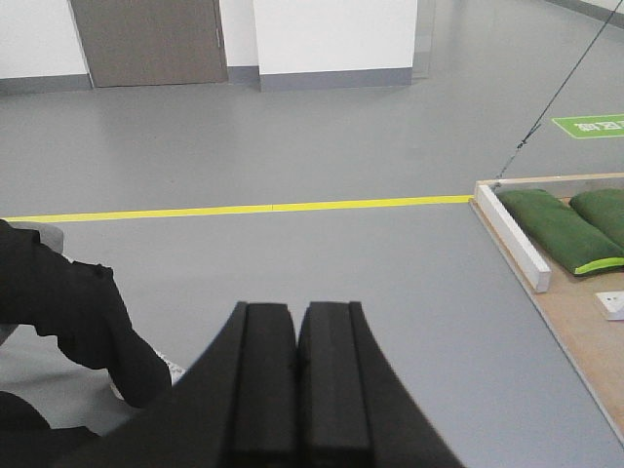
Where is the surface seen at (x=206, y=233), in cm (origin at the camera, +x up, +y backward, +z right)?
(-7.6, -176.2, -34.0)

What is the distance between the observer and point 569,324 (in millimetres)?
1276

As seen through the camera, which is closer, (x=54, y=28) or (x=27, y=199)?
(x=27, y=199)

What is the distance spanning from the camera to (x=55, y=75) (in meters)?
3.290

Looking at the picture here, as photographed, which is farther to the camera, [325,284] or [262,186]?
[262,186]

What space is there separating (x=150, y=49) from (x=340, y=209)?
6.787ft

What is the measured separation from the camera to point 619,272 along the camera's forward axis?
1.432m

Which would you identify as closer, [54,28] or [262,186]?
[262,186]

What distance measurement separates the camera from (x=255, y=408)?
9.1 cm

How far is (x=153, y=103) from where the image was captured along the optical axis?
3022mm

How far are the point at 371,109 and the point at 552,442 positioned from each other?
200.5cm

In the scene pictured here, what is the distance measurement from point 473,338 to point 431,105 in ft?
5.739

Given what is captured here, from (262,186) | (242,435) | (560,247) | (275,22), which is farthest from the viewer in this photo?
(275,22)

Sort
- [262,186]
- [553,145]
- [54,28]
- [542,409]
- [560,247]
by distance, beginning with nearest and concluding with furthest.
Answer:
[542,409] < [560,247] < [262,186] < [553,145] < [54,28]

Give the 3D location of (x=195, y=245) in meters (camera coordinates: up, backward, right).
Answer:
(-0.115, -1.705, -0.367)

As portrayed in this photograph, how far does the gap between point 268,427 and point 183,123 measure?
2753 mm

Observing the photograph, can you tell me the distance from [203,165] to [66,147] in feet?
2.657

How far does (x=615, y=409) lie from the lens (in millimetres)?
1059

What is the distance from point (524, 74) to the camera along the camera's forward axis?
9.993ft

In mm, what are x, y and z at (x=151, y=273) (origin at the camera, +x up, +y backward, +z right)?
(-199, -1587, -484)

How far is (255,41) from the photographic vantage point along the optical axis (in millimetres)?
3172

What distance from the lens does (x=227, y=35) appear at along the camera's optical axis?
3149 millimetres

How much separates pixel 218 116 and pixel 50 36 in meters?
1.352
